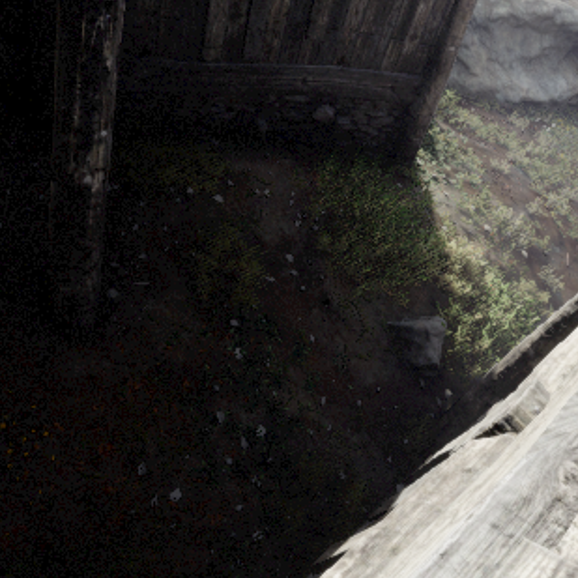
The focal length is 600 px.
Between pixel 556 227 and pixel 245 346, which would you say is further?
pixel 556 227

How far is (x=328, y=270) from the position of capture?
721cm

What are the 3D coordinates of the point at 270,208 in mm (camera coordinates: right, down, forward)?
(-212, -1008, 7433)

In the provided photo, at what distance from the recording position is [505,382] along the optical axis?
5.75m

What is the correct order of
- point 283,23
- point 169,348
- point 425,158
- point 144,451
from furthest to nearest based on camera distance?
point 425,158 → point 283,23 → point 169,348 → point 144,451

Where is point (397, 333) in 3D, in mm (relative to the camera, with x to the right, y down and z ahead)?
(1383, 555, 7472)

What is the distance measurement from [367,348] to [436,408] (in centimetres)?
116

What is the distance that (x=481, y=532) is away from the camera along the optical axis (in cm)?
169

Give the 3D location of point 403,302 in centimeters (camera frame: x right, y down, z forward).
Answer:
(145, 15, 741)

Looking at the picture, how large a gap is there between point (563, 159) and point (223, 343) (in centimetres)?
896

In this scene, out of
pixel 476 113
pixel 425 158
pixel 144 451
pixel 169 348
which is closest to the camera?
pixel 144 451

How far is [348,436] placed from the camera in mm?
6656

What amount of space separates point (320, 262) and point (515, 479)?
18.8 feet

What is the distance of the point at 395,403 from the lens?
7.16 m

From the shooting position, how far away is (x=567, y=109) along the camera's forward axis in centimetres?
1470

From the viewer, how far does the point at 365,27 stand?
7.18m

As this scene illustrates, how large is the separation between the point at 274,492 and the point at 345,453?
0.93 m

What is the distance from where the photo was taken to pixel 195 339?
653 centimetres

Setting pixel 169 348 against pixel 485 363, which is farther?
pixel 485 363

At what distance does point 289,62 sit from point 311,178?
148cm

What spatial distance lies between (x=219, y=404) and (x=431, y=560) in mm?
4857

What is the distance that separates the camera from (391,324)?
7.43m

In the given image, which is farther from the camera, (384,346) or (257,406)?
(384,346)
